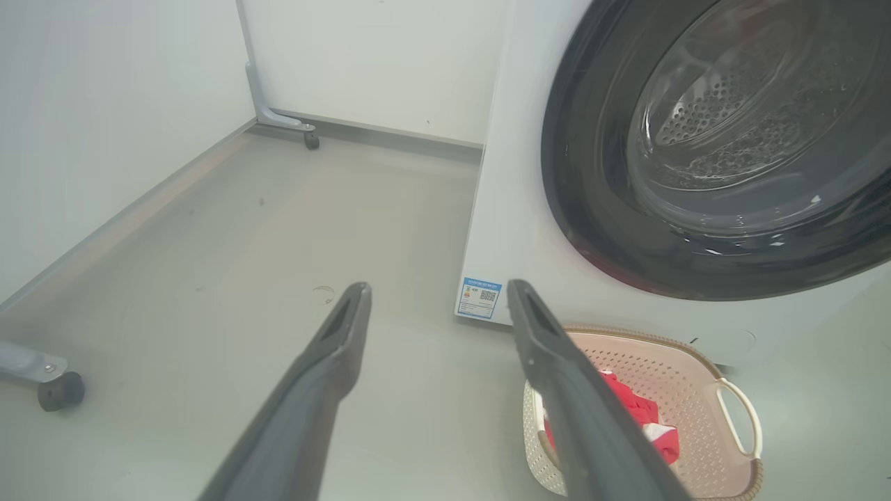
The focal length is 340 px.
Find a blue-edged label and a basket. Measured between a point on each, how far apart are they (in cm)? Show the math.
Blue-edged label: at (481, 291), depth: about 61.7 cm
Basket: at (666, 371), depth: about 55.8 cm
Difference across the image: about 33.0 cm
Depth difference = 61.7 - 55.8 = 5.9 cm
Straight-line distance = sqrt(difference across the image^2 + depth difference^2) = sqrt(33.0^2 + 5.9^2) = 33.5 cm
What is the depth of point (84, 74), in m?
0.617
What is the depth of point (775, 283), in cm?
42.0
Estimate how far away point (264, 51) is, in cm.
101.7
